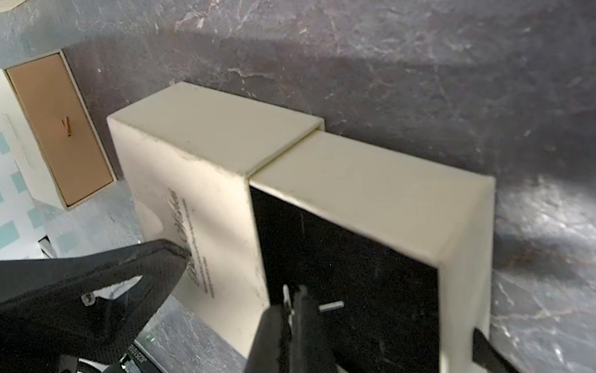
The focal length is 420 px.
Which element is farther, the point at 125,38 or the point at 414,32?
the point at 125,38

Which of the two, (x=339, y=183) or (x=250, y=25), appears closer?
(x=339, y=183)

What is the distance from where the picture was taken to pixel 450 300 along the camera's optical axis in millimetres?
91

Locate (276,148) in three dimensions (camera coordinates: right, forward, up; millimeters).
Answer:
(-6, 122, 11)

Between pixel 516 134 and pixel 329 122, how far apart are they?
5.4 centimetres

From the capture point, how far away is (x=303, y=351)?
8.3 centimetres

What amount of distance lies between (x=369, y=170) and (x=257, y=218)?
3.4 cm

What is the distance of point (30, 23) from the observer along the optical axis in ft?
0.909

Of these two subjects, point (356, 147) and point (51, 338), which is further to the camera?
point (51, 338)

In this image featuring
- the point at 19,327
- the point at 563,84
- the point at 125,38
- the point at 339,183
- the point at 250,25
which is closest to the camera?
the point at 563,84

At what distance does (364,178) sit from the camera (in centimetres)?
10.8

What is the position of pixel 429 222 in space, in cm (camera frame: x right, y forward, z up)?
(2.8, 9.2, -0.6)

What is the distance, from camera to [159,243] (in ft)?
0.537

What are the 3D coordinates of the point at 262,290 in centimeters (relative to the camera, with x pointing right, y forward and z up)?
(-1.1, 13.4, -2.8)

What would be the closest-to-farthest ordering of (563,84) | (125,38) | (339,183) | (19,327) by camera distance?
(563,84)
(339,183)
(19,327)
(125,38)

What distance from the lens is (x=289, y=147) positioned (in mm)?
124

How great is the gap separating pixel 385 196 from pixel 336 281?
4.2cm

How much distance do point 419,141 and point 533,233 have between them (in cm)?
3.3

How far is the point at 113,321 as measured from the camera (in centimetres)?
18.2

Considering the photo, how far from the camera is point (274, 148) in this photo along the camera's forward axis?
0.402ft

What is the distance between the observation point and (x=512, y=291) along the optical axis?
11.8 centimetres

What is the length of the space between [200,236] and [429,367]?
77 mm

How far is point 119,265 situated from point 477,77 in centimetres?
13.3
